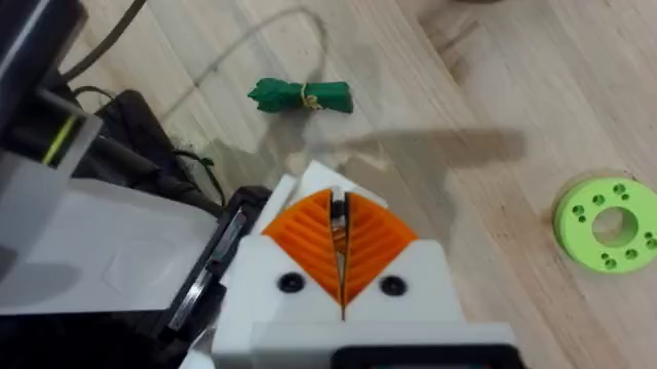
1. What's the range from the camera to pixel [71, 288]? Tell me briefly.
In camera coordinates, pixel [71, 288] has a depth of 0.156 metres.
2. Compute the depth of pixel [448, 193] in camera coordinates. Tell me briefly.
The estimated depth of pixel [448, 193] from the camera is 0.376 metres.
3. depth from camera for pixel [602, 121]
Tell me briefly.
Seen from the camera, pixel [602, 121] lies at a depth of 0.349 metres.
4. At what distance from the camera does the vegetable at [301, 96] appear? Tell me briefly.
The vegetable at [301, 96] has a depth from the camera of 0.363 metres.
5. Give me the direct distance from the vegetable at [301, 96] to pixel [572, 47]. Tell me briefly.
A string stretched from the vegetable at [301, 96] to pixel [572, 47] would measure 0.256 metres.
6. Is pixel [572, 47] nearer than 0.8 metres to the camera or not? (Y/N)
Y
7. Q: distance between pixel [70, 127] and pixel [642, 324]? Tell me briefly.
The Euclidean distance from pixel [70, 127] to pixel [642, 324] measures 0.479 metres.
